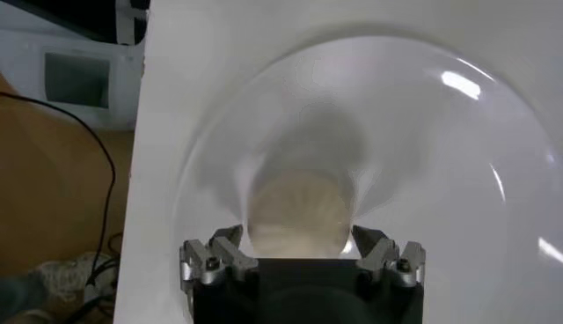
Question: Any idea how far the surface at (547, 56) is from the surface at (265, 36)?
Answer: about 24.1 centimetres

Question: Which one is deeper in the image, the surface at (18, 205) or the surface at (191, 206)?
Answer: the surface at (18, 205)

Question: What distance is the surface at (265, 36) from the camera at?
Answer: about 24.7 centimetres

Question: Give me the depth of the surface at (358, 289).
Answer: about 14.1 centimetres

